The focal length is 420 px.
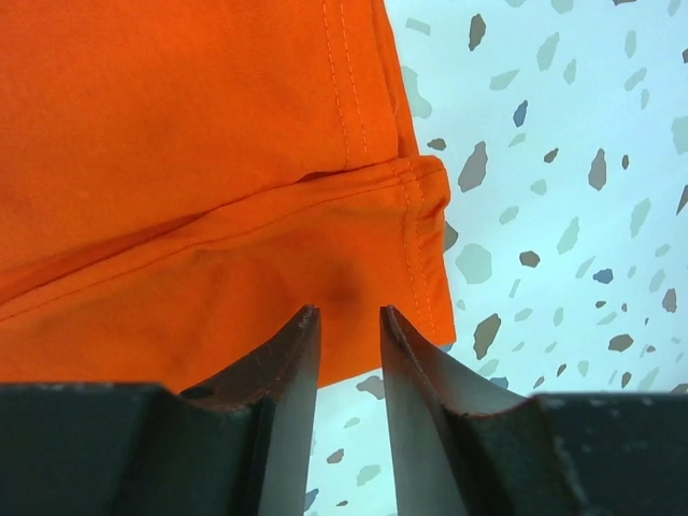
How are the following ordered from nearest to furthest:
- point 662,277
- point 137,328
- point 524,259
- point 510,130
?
point 137,328 → point 510,130 → point 524,259 → point 662,277

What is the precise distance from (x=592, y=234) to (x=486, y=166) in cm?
8.2

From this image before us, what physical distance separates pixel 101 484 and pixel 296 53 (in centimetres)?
13.8

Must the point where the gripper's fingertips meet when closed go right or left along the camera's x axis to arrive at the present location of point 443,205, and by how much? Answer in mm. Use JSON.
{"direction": "right", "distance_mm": 36}

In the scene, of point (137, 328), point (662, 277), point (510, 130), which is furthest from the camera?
point (662, 277)

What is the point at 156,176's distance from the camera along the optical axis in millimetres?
140

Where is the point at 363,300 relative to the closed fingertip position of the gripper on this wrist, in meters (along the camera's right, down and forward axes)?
(0.006, -0.003, 0.026)

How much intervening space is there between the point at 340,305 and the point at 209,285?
0.171ft

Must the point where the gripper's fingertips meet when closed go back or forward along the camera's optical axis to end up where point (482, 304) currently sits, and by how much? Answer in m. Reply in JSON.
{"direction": "forward", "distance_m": 0.066}

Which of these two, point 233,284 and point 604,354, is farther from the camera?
point 604,354

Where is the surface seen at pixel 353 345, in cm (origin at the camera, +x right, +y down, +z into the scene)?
(0.0, 3.5, 18.3)

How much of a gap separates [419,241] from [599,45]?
124 millimetres

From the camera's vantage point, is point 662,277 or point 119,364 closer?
point 119,364

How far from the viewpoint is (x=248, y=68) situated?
138 mm

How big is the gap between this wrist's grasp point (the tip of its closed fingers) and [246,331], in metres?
0.044

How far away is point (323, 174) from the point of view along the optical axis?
15.2 cm

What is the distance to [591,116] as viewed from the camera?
199 mm

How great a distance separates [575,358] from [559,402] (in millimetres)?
254

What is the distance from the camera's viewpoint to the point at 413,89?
0.167 meters

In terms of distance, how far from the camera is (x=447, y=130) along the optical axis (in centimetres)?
17.8

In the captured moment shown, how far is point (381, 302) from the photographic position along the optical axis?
0.582ft

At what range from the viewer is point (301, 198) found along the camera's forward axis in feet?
0.490

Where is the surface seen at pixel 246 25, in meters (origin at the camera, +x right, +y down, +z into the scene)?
(-0.034, -0.077, 0.134)

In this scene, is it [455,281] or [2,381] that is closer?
[2,381]

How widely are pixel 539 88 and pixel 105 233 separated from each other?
0.602ft

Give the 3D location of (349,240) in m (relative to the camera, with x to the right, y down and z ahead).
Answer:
(-0.001, -0.009, 0.163)

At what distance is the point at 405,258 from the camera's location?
174 mm
